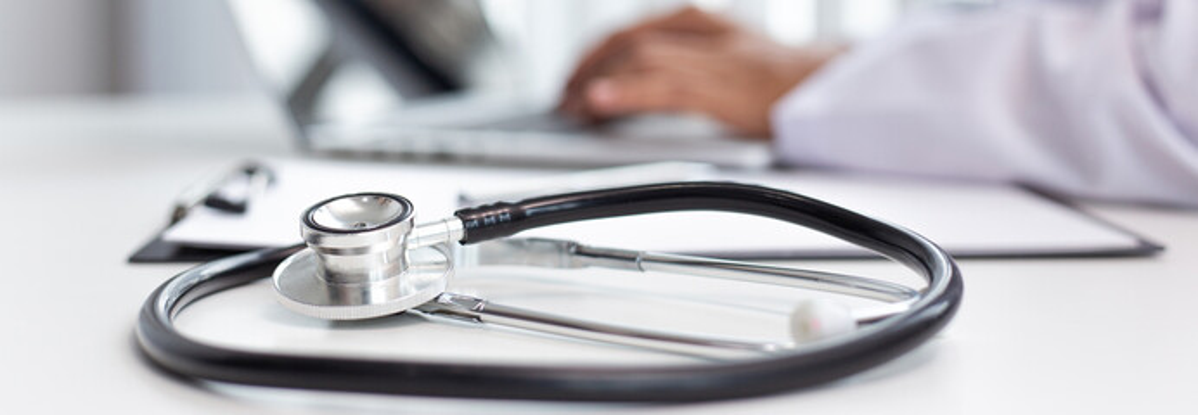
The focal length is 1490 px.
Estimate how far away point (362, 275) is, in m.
0.38
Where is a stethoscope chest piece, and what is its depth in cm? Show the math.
Position in the image: (360, 261)
Endpoints: (274, 274), (445, 251)
Size in the image = √((445 - 274)² + (274 - 251)²) = 173 px
Physical size ≈ 4.4 cm
Distance = focal length · physical size / size in the image = 1490 · 4.4 / 173 = 37.9 cm
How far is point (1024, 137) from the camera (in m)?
0.64
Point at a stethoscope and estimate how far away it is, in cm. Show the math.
Position in the image: (421, 265)
Endpoints: (144, 306), (961, 293)
Size in the image = √((961 - 144)² + (306 - 293)²) = 817 px
Physical size ≈ 20.5 cm
Distance = focal length · physical size / size in the image = 1490 · 20.5 / 817 = 37.4 cm
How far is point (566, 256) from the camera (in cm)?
42.0
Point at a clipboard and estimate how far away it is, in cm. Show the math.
Position in the image: (689, 236)
Endpoints: (177, 208), (1160, 249)
Size in the image = √((1160 - 177)² + (249 - 208)²) = 984 px
Physical size ≈ 34.0 cm
Distance = focal length · physical size / size in the image = 1490 · 34.0 / 984 = 51.5 cm
